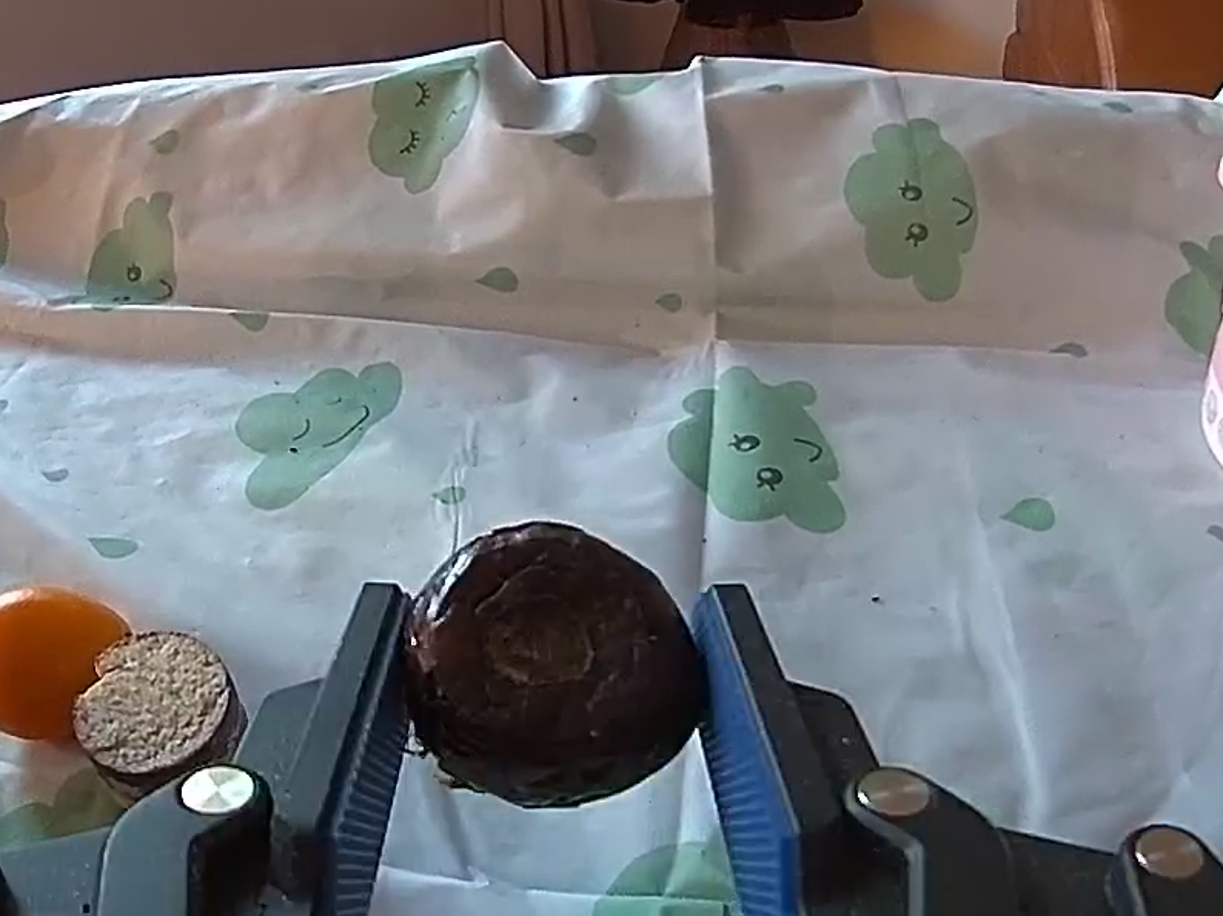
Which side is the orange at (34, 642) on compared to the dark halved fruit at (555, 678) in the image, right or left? left
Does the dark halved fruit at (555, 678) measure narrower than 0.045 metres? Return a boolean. True
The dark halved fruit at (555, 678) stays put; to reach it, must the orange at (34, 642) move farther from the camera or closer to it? closer
